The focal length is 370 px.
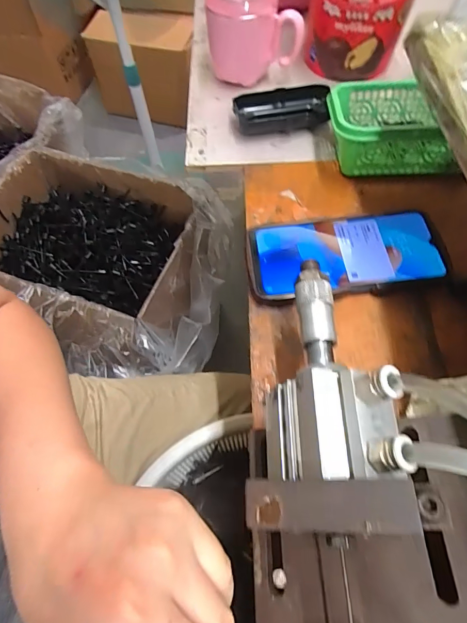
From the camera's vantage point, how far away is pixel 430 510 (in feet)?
0.605

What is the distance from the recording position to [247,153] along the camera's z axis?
409 millimetres

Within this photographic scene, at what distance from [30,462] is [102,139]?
60.41 inches

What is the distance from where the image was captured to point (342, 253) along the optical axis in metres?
0.323

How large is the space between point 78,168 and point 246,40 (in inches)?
20.60

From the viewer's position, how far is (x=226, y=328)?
1.167 m

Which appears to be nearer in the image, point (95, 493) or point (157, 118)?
point (95, 493)

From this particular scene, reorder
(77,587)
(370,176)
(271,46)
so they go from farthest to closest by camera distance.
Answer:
1. (271,46)
2. (370,176)
3. (77,587)

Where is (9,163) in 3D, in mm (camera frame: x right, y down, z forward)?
(-484, -319, 790)

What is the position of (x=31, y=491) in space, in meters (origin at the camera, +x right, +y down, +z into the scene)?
(-0.097, 0.086, 0.180)

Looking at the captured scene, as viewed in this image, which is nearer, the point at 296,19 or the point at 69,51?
the point at 296,19

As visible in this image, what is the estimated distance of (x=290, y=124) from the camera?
409 mm

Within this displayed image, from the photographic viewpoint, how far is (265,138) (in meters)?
0.417

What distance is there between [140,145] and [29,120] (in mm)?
490

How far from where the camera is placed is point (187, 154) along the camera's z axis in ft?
1.373

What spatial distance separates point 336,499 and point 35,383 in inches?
7.62

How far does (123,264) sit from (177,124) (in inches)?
39.89

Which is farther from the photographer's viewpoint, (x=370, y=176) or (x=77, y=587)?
(x=370, y=176)

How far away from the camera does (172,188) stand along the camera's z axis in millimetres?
763

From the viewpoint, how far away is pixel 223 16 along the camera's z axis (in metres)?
0.388

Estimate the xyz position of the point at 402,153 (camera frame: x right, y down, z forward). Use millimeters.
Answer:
(159, -148, 349)

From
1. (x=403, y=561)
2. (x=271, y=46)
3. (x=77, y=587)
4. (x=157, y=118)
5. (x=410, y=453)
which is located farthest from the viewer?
(x=157, y=118)

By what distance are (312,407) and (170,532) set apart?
0.086 m
